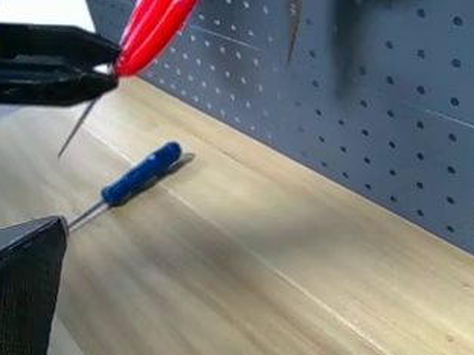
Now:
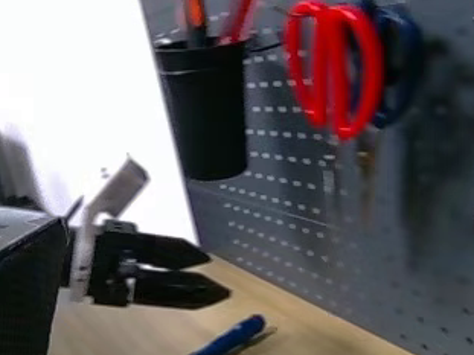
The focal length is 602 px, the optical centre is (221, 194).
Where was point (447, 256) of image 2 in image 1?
[377, 88]
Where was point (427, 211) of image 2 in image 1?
[359, 38]
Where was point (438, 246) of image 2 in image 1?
[368, 77]
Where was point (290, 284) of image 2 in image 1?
[205, 104]
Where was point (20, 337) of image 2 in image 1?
on the gripper
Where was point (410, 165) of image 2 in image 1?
out of view
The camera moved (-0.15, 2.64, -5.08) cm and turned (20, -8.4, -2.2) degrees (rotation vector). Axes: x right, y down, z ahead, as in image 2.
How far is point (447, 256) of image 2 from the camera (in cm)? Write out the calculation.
Same point in image 1: (377, 88)
Lens distortion: small
Corrected for the turn = (377, 88) rotated by (-20, 8.4, 2.2) degrees = (477, 309)
Shift in y = 309 - 256 = 53 px
Pixels from centre = 309 - 194 = 115 px
Depth = (focal length * move down - pixels from centre * move ahead) / shift = (602 * 2.64 - 115 * (-5.08)) / 53 = (1589.28 - (-584.2)) / 53 = 2173.48 / 53 = 41.0 cm
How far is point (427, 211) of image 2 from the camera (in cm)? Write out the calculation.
Same point in image 1: (359, 38)
Lens distortion: small
Corrected for the turn = (359, 38) rotated by (-20, 8.4, 2.2) degrees = (453, 257)
Shift in y = 257 - 211 = 46 px
Pixels from centre = 257 - 194 = 63 px
Depth = (focal length * move down - pixels from centre * move ahead) / shift = (602 * 2.64 - 63 * (-5.08)) / 46 = (1589.28 - (-320.04)) / 46 = 1909.32 / 46 = 41.5 cm
